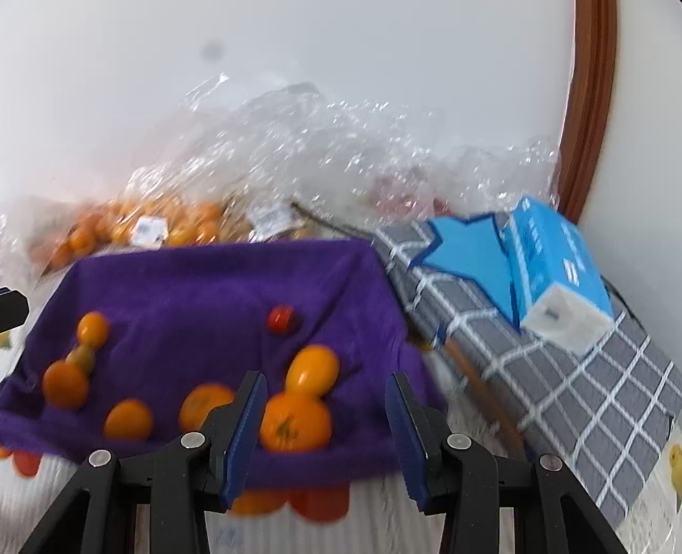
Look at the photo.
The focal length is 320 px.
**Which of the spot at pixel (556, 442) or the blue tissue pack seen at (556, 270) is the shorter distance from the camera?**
The spot at pixel (556, 442).

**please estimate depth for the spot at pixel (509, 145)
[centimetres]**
Around 43.0 centimetres.

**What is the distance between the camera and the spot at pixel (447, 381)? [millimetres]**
Around 228 millimetres.

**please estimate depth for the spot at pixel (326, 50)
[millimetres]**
Around 337 millimetres.

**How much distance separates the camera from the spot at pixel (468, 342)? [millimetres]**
Around 206 millimetres.

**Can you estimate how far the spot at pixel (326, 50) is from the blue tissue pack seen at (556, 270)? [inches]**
Around 14.2 inches.

